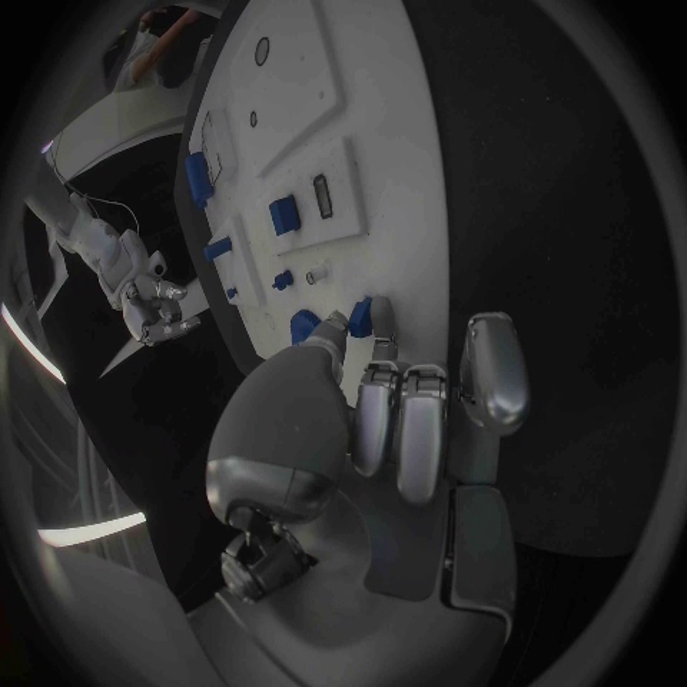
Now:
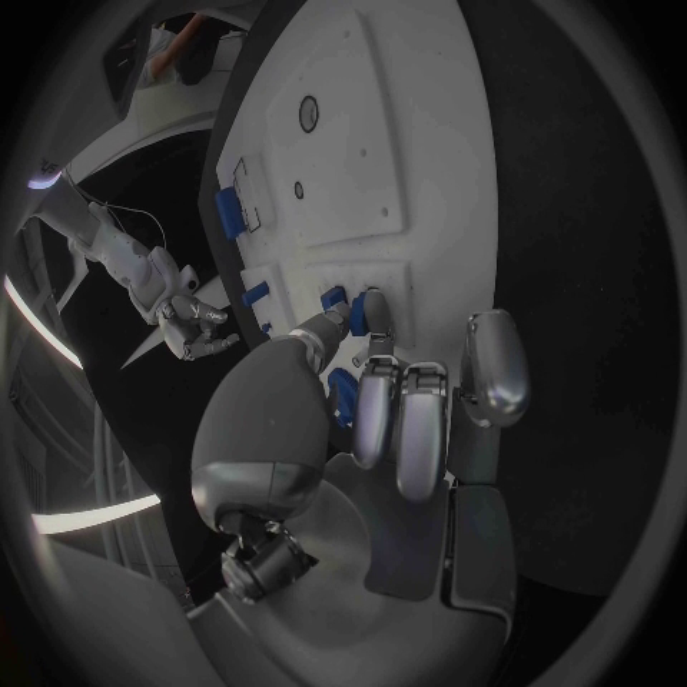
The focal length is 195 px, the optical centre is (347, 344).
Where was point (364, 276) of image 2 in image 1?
[309, 169]
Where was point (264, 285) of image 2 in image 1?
[226, 240]
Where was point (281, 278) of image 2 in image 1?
[242, 226]
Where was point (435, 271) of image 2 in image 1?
[375, 135]
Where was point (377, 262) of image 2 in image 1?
[320, 150]
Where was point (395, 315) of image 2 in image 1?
[341, 195]
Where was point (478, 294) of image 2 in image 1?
[420, 139]
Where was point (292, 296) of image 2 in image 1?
[253, 244]
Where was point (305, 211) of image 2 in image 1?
[259, 135]
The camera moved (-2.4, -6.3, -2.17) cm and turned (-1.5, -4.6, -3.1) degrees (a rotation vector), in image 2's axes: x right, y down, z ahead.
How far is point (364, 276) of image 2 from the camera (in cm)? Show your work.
Match in image 1: (309, 169)
Lens distortion: too large to triangulate
Depth ~ 13.4 cm
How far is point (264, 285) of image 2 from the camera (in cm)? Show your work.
Match in image 1: (226, 240)
Lens distortion: too large to triangulate
Depth ~ 25.2 cm
